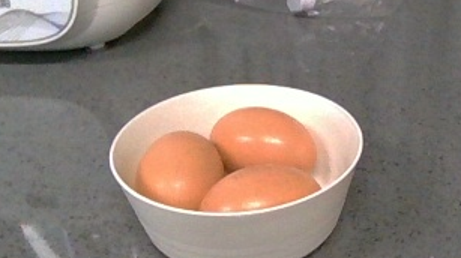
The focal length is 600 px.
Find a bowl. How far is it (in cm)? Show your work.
Location: (242, 242)
Edge pixels: (116, 180), (350, 180)
Apparent span = 350 - 116 = 234 px
Physical span ≈ 10.6 cm
Distance from the camera = focal length * physical span / apparent span = 600 * 10.6 / 234 = 27.2 cm
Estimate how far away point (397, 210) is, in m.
0.316
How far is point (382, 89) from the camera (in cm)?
44.5
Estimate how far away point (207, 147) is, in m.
0.294
